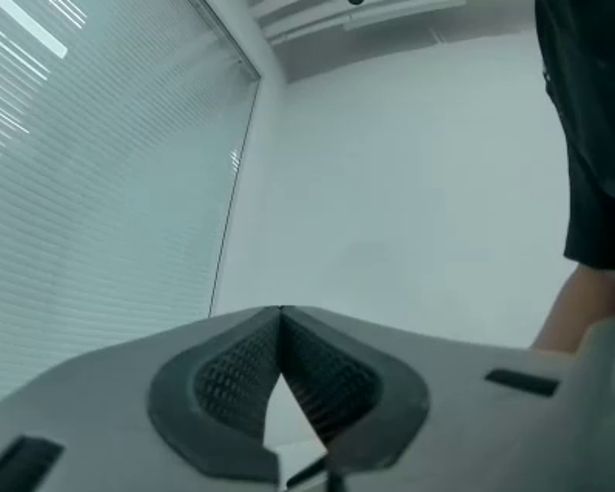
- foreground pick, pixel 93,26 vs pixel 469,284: pixel 93,26
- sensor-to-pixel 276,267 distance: 109 cm
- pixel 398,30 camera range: 113 cm
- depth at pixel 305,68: 133 cm
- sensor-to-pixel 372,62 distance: 114 cm
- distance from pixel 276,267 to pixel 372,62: 134 cm
